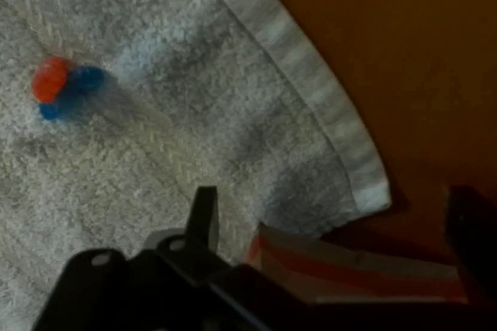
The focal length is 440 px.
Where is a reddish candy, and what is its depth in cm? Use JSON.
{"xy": [49, 80], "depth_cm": 15.8}
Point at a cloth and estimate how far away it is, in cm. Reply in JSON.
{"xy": [6, 190], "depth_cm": 19.2}
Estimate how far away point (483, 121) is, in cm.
16.8
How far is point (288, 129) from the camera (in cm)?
17.3
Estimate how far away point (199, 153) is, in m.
0.180
